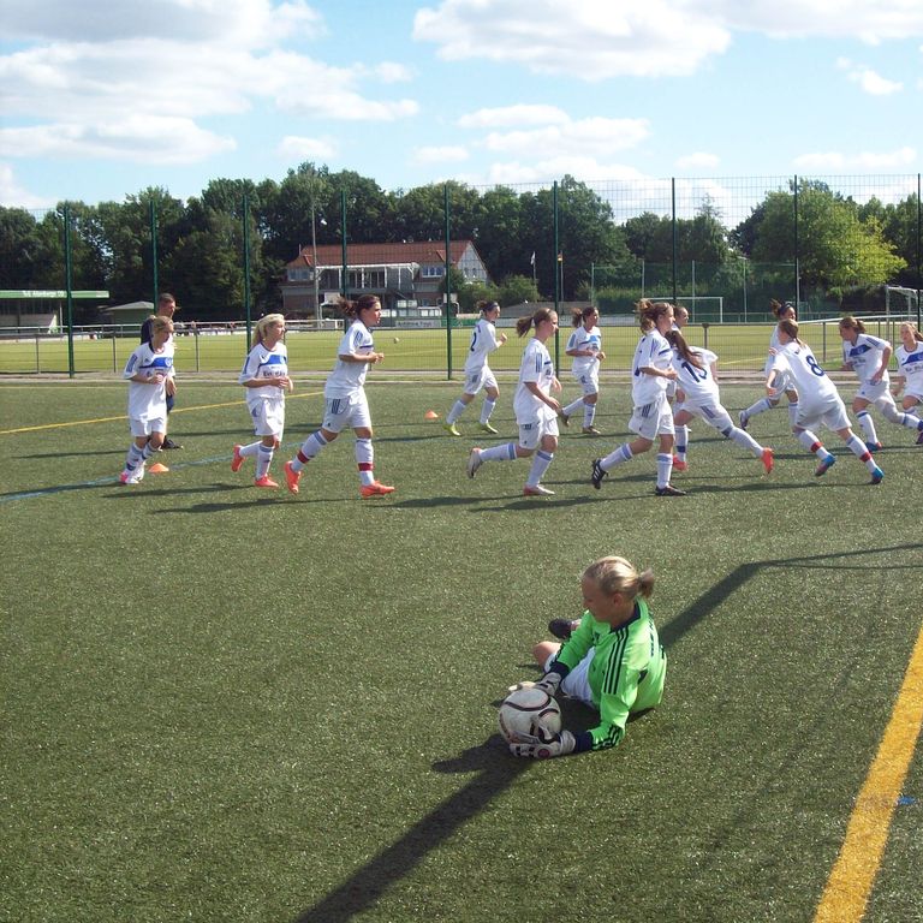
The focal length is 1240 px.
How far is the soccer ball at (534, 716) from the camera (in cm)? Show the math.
Endpoints: (497, 715), (561, 715)
True size ~ 24.3 cm
Apparent size = 561 - 497 = 64 px
Depth = focal length * true size / apparent size = 1240 * 24.3 / 64 = 470.8 cm
